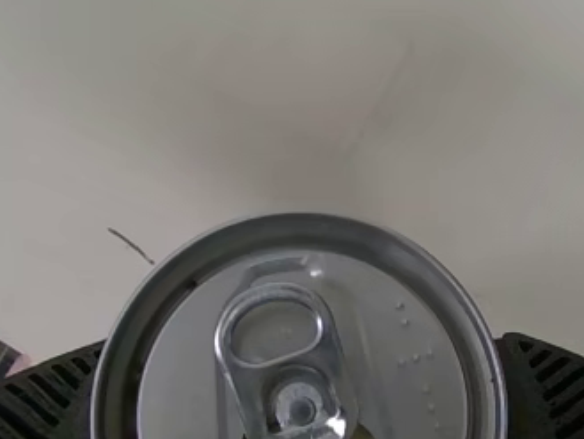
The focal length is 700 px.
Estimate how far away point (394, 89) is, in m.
0.272
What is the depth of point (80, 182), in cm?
26.4
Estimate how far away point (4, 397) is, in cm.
9.5
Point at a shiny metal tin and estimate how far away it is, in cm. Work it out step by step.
Location: (389, 354)
Edge pixels: (93, 421), (505, 421)
Span in pixels = 505 - 93 = 412 px
Actual span ~ 5.4 cm
Depth = focal length * actual span / span in pixels = 700 * 5.4 / 412 = 9.2 cm
